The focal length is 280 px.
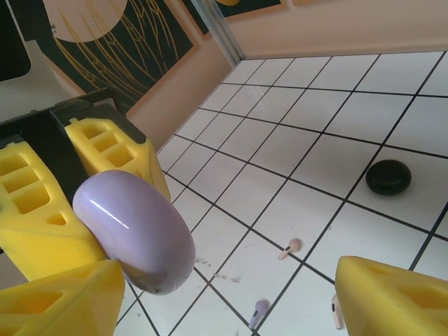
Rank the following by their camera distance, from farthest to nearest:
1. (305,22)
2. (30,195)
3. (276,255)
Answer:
(305,22), (276,255), (30,195)

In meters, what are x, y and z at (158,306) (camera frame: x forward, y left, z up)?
(0.422, 0.099, -0.208)

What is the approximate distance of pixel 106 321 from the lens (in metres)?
0.081

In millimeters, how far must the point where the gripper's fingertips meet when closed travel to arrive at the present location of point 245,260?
312

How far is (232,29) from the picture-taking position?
794 mm

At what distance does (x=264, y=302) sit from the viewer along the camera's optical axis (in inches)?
13.36

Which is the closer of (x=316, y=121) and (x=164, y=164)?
(x=316, y=121)

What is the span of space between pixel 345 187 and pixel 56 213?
0.360 metres

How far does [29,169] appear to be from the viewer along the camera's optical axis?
106 millimetres

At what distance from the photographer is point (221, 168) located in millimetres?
549

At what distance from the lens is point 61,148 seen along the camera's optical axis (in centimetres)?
14.1

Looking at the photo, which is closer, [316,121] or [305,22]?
[316,121]

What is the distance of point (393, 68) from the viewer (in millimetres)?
465

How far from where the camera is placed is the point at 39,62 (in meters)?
0.139

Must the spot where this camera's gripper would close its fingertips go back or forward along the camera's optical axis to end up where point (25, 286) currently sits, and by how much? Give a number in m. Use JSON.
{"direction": "back", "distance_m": 0.021}

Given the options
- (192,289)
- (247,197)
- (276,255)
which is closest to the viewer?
(276,255)

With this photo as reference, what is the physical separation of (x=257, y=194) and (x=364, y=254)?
0.186m

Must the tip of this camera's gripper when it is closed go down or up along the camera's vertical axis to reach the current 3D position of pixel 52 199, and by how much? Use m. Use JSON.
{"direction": "up", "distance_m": 0.024}

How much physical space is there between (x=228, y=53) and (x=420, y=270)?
2.479 feet

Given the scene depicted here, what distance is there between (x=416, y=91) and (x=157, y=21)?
0.613 metres

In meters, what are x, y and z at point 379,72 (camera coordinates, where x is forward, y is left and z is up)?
(0.477, -0.270, 0.171)

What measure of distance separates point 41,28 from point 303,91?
506 millimetres

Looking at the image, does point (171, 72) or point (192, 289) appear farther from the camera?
point (171, 72)

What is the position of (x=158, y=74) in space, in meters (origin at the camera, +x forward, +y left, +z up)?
(0.752, 0.176, 0.263)

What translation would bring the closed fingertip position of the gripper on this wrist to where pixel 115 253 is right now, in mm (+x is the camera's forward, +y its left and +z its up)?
(-4, 37, 8)

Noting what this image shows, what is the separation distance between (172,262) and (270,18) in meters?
0.714

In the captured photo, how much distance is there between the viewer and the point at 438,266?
269 millimetres
